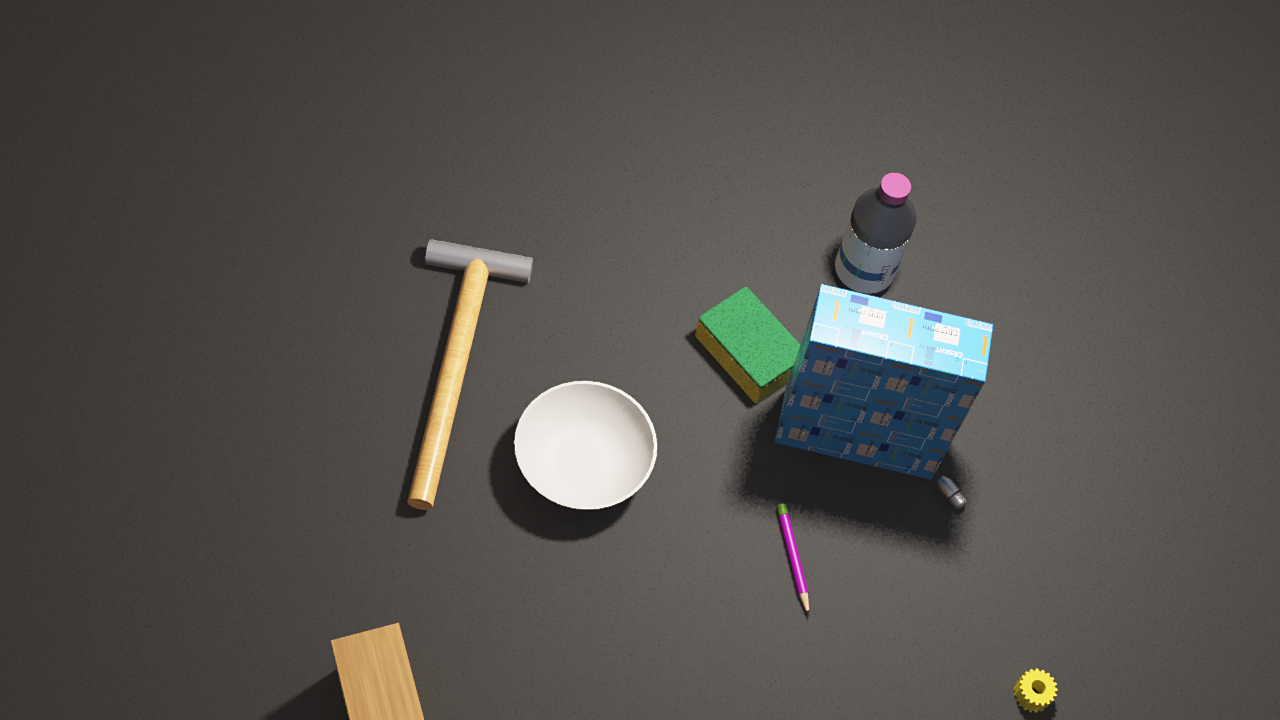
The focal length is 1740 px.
What is the depth value of the gear at pixel 1040,685? Reply in plain English.

About 166 cm from the camera.

Please report the distance between the lens and the plug at pixel 950,492. Reply in plain English.

Roughly 175 cm from the viewpoint.

what is the distance from camera to the sponge at pixel 749,343 minus the distance to the spot at pixel 391,705
Reply in plain English.

25 cm, approximately.

What depth does the camera see the bottle at pixel 876,237 at? Reply in plain English.

Roughly 177 cm.

what's the real distance the spot at pixel 391,705 to the sponge at pixel 749,343
Reply in plain English.

53 cm or so.

